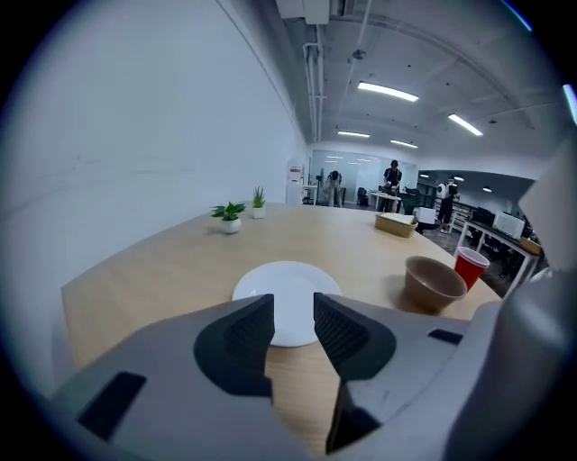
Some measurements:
Which of pixel <167, 215> or the plate seen at <286, 288> is the shorter distance from the camera? Use a full sentence.
Of the two, pixel <167, 215> and the plate seen at <286, 288>, the one nearest the camera is the plate seen at <286, 288>.

Which one's nearer, pixel <405, 204> or pixel <296, 268>? Use a full sentence.
Pixel <405, 204> and pixel <296, 268> differ in depth, and the closer of them is pixel <296, 268>.

depth from camera for pixel <271, 113>
No need to be exact. Tell me briefly.
The depth of pixel <271, 113> is 137 cm.

Are the camera and pixel <203, 121> more than 90 cm apart?
nope

Tell me how far into the scene pixel <416, 190> sits, measured from the camera. No need to be exact. Tell me briefly.
The distance from the camera to pixel <416, 190> is 217 cm.

I want to know how far pixel <293, 165> is from the camera. No need to be exact. Tell me briefly.
Pixel <293, 165> has a depth from the camera of 255 cm.

